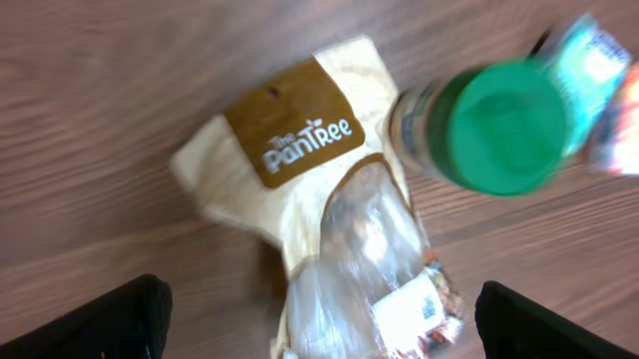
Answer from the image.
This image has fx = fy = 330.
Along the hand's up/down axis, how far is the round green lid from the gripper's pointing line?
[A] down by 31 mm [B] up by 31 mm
[B] up by 31 mm
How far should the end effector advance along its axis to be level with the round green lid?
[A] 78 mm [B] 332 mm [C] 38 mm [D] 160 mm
[A] 78 mm
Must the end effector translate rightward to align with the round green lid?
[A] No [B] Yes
[B] Yes
